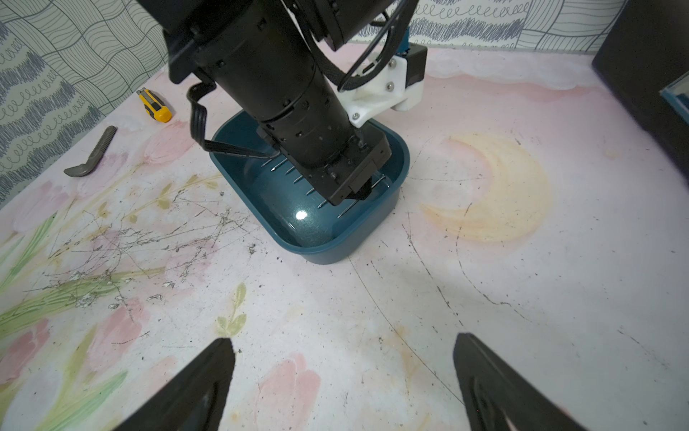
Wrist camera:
Point (207, 385) nearer to the lens than point (623, 326)?
a: No b: Yes
b
Order point (69, 73) and point (594, 300) by distance to the camera: which is closest?
a: point (594, 300) b: point (69, 73)
a
Find the distance between point (502, 219) and the camera.
a: 26.3 cm b: 18.6 cm
a
Distance, point (623, 326) to point (476, 32)?
a: 30.3 cm b: 13.7 cm c: 44.9 cm d: 20.4 cm
c
I'd like the distance from the camera to point (476, 32).
a: 30.6 cm b: 84.7 cm c: 60.3 cm d: 43.0 cm
d
is point (459, 135) closer than 55 cm to the camera
a: No b: Yes
b
